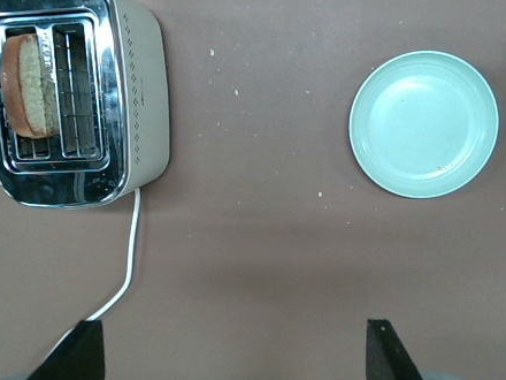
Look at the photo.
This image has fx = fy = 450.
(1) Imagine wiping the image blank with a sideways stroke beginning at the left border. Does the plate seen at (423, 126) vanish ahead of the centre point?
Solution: no
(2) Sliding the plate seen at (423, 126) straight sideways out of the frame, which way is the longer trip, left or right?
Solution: left
